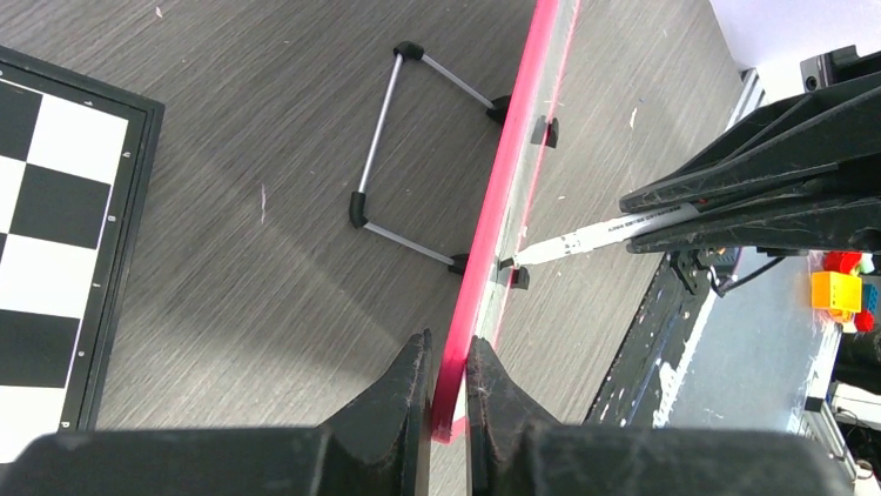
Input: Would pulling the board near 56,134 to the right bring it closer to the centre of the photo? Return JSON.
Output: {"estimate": "yes"}
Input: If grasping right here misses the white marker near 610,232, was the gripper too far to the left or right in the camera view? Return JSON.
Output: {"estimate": "left"}
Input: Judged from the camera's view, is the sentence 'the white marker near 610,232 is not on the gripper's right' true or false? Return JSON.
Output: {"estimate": "false"}
